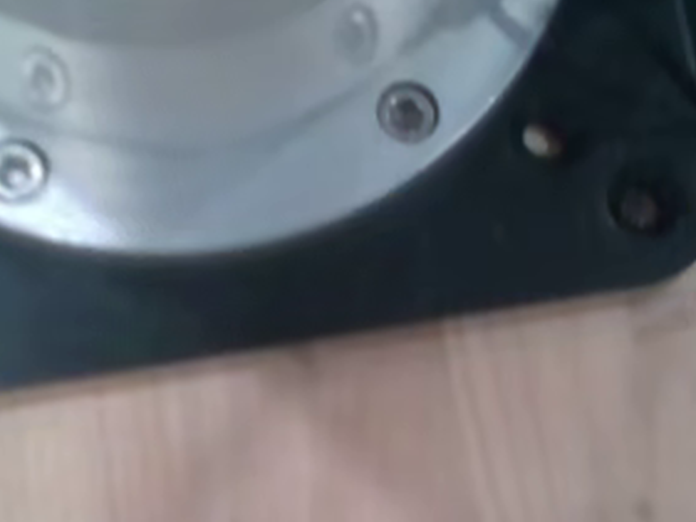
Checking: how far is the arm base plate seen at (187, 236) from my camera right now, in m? 0.208 meters
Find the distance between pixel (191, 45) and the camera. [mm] 197 millimeters
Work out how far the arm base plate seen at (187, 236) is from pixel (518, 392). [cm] 5.4 centimeters
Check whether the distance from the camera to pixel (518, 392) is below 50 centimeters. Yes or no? yes
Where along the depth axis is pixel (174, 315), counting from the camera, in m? 0.218 meters
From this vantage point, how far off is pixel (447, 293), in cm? 22.1 centimeters
